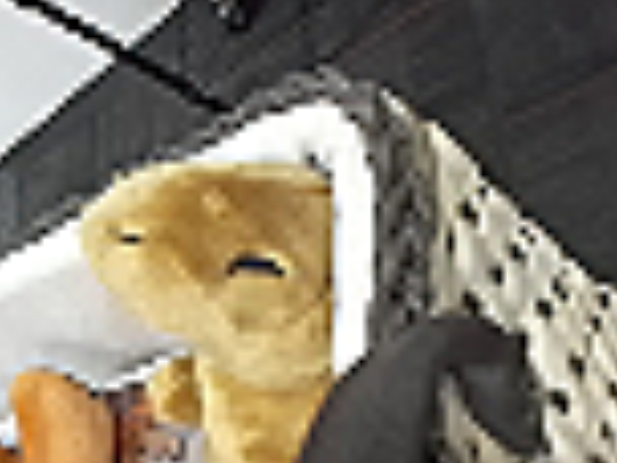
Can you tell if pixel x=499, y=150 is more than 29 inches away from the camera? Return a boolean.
True
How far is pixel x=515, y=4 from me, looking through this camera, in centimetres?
124.8 centimetres.
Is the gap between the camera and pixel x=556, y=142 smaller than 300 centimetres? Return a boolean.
True
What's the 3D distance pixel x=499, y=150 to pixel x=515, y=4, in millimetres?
246 millimetres.
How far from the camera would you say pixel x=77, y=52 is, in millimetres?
1866 millimetres.
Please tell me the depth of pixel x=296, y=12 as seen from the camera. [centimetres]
157.9 centimetres.
